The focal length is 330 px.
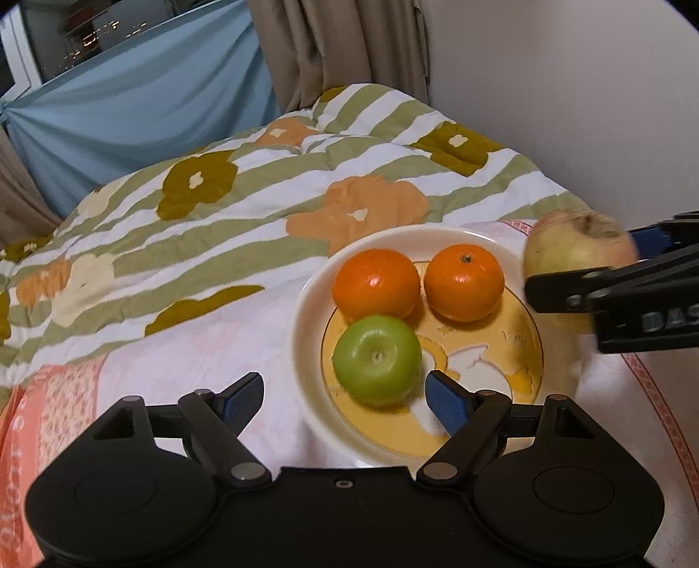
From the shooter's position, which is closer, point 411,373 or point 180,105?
point 411,373

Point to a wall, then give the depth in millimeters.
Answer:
(568,109), 606 millimeters

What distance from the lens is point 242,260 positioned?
22.87 inches

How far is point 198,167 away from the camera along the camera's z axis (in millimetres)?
772

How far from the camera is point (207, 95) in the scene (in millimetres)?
1038

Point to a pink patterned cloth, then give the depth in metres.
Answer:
[184,350], 0.261 metres

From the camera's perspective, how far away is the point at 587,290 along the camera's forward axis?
3.95 inches

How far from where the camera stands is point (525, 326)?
21.8 centimetres

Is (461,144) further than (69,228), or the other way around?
(69,228)

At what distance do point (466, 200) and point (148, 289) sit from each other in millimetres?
683

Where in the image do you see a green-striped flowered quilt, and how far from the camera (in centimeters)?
(262,197), 68.3 centimeters

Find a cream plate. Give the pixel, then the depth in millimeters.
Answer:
(306, 306), 231 millimeters

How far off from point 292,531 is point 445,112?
1432mm

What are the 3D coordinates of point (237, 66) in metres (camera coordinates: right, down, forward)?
(-0.431, -0.951, 0.996)

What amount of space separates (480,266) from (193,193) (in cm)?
76.3

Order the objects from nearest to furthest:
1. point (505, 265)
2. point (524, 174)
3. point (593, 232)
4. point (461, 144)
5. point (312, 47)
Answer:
1. point (593, 232)
2. point (505, 265)
3. point (524, 174)
4. point (461, 144)
5. point (312, 47)

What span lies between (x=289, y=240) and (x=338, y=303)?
40.4 centimetres

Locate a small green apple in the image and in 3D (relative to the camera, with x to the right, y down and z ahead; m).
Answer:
[377,359], at (0.018, 0.030, 0.177)

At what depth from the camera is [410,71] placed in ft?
3.500

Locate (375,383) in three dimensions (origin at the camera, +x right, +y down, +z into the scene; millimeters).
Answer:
(17, 44, 177)

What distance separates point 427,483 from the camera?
59 millimetres

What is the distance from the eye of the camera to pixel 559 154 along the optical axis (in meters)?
0.728
